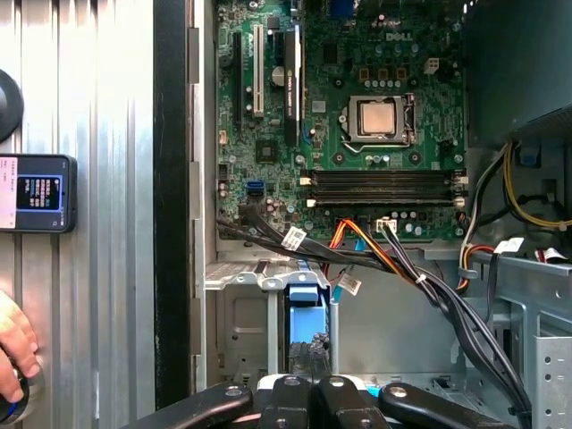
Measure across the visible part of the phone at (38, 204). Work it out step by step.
Physical size ≈ 7.7 cm
Opposite edges: (38, 155), (38, 231)
Size in pixels = 231 - 155 = 76 px
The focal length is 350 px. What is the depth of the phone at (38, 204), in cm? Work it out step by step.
Distance from the camera = focal length × physical size / size in pixels = 350 × 7.7 / 76 = 35.5 cm
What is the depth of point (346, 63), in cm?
34.5
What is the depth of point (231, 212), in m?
0.345
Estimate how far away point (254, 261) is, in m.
0.338
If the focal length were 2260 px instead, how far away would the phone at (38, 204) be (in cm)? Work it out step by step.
Distance from the camera = focal length × physical size / size in pixels = 2260 × 7.7 / 76 = 229.0 cm
